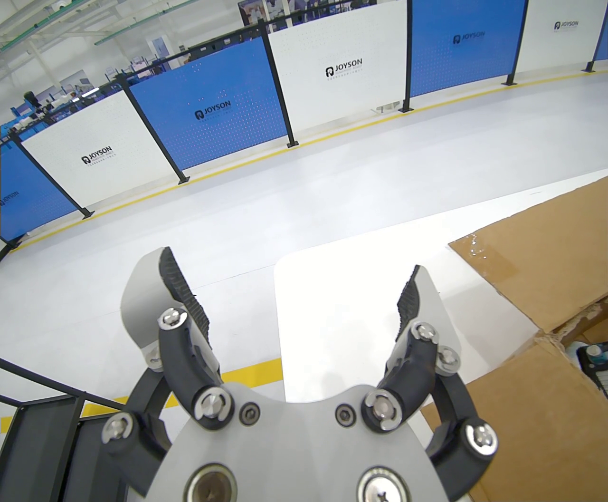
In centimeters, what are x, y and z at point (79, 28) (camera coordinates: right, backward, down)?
(-419.5, -378.6, -443.8)

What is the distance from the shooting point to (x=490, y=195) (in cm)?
147.4

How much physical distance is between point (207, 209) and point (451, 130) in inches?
97.71

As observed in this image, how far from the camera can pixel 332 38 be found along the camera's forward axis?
2070 millimetres

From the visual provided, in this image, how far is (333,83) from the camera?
2325 mm

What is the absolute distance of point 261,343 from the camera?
1.162 m

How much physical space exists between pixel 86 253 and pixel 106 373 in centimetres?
152.8

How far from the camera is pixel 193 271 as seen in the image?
1.620m

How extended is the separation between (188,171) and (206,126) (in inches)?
23.80

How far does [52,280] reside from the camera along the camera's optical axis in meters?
1.987

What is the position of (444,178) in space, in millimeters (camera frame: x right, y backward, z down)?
(1139, -1678, -578)

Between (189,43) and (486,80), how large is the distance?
7.080 m

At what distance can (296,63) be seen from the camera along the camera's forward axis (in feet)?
7.107

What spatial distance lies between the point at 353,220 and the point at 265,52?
188.5 centimetres

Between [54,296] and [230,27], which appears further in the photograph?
[230,27]

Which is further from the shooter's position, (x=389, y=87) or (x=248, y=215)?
(x=389, y=87)

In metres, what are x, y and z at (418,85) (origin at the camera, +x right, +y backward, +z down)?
(1.409, -2.456, -1.918)

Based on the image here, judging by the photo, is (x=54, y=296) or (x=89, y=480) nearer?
(x=89, y=480)

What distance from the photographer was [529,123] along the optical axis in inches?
76.50

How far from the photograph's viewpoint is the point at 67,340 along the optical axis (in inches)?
57.02

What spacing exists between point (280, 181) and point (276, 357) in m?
1.607

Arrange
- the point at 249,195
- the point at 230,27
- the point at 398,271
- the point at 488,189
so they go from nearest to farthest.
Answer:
1. the point at 398,271
2. the point at 488,189
3. the point at 249,195
4. the point at 230,27

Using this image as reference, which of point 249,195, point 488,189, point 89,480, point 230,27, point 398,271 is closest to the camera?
point 398,271
